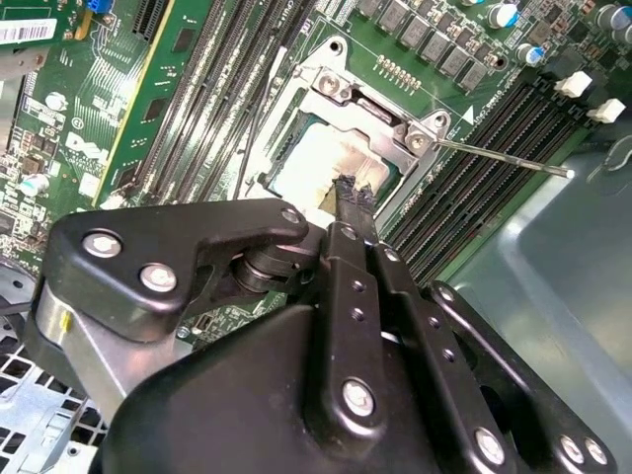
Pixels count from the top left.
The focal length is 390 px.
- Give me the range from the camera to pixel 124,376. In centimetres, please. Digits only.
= 6.3
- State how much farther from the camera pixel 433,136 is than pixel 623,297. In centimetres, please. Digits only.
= 3.8
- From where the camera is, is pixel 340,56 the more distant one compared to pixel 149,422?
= Yes
